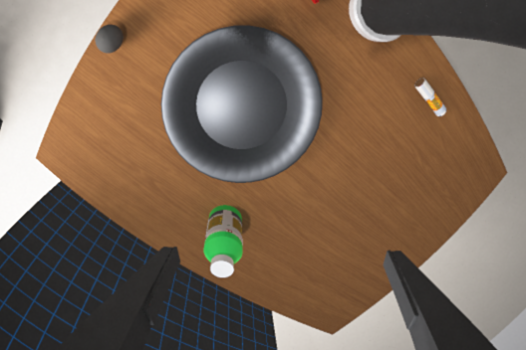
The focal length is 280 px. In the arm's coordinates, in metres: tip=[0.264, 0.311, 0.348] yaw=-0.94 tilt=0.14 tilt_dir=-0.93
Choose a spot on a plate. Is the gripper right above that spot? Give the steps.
Plate: pixel (241, 103)
Spot straight below the gripper: (253, 109)
Error right in the picture ≈ -0.017 m
Error up in the picture ≈ 0.007 m
Picture right, in the arm's axes = (cos(yaw), sin(yaw)) = (cos(-0.94), sin(-0.94)) = (0.590, -0.808)
Picture up, in the arm's axes = (-sin(yaw), cos(yaw)) = (0.808, 0.590)
Move = error right × picture right + error up × picture up = -0.017 × (0.590, -0.808) + 0.007 × (0.808, 0.590) = (-0.004, 0.018) m
Goal = tip + move = (0.264, 0.311) + (-0.004, 0.018) = (0.260, 0.329) m
Length of the move = √((-0.004)² + 0.018²) = 0.018 m
Lined up (within 0.02 m)? 0.018 < 0.02, so yes
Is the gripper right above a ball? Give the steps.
Ball: pixel (109, 38)
Spot straight below the gripper: (253, 109)
Error right in the picture ≈ -0.188 m
Error up in the picture ≈ 0.112 m
Picture right, in the arm's axes = (cos(yaw), sin(yaw)) = (cos(-0.94), sin(-0.94)) = (0.590, -0.808)
Picture up, in the arm's axes = (-sin(yaw), cos(yaw)) = (0.808, 0.590)
Move = error right × picture right + error up × picture up = -0.188 × (0.590, -0.808) + 0.112 × (0.808, 0.590) = (-0.020, 0.218) m
Goal = tip + move = (0.264, 0.311) + (-0.020, 0.218) = (0.244, 0.529) m
Length of the move = √((-0.020)² + 0.218²) = 0.219 m
Lined up (within 0.02 m)? 0.219 ≥ 0.02, so no
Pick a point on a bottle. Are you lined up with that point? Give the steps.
Bottle: pixel (223, 240)
Spot straight below the gripper: (253, 109)
Error right in the picture ≈ -0.049 m
Error up in the picture ≈ -0.156 m
Picture right, in the arm's axes = (cos(yaw), sin(yaw)) = (cos(-0.94), sin(-0.94)) = (0.590, -0.808)
Picture up, in the arm's axes = (-sin(yaw), cos(yaw)) = (0.808, 0.590)
Move = error right × picture right + error up × picture up = -0.049 × (0.590, -0.808) + (-0.156) × (0.808, 0.590) = (-0.155, -0.052) m
Goal = tip + move = (0.264, 0.311) + (-0.155, -0.052) = (0.109, 0.259) m
Length of the move = √((-0.155)² + (-0.052)²) = 0.163 m
Lined up (within 0.02 m)? 0.163 ≥ 0.02, so no
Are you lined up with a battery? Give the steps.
Battery: pixel (430, 96)
Spot straight below the gripper: (253, 109)
Error right in the picture ≈ 0.272 m
Error up in the picture ≈ 0.025 m
Picture right, in the arm's axes = (cos(yaw), sin(yaw)) = (cos(-0.94), sin(-0.94)) = (0.590, -0.808)
Picture up, in the arm's axes = (-sin(yaw), cos(yaw)) = (0.808, 0.590)
Move = error right × picture right + error up × picture up = 0.272 × (0.590, -0.808) + 0.025 × (0.808, 0.590) = (0.181, -0.205) m
Goal = tip + move = (0.264, 0.311) + (0.181, -0.205) = (0.445, 0.106) m
Length of the move = √(0.181² + (-0.205)²) = 0.273 m
Lined up (within 0.02 m)? 0.273 ≥ 0.02, so no
